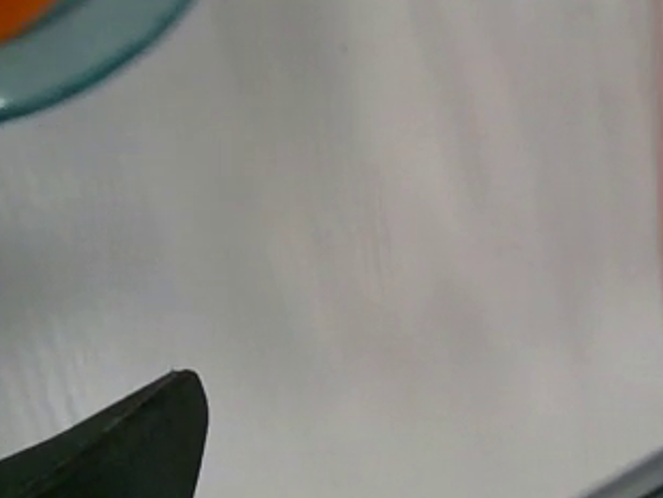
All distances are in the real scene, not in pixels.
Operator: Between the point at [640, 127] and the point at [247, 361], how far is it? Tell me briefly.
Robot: roughly 21 cm
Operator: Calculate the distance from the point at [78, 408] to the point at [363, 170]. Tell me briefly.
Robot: Roughly 12 cm in a straight line.
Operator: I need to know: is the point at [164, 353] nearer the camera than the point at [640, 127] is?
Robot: yes
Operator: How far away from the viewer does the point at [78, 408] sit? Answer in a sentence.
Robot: The camera is 26 cm from the point at [78, 408].
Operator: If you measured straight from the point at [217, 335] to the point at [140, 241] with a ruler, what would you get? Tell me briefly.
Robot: Roughly 4 cm.
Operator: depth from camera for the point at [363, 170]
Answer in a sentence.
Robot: The depth is 30 cm.
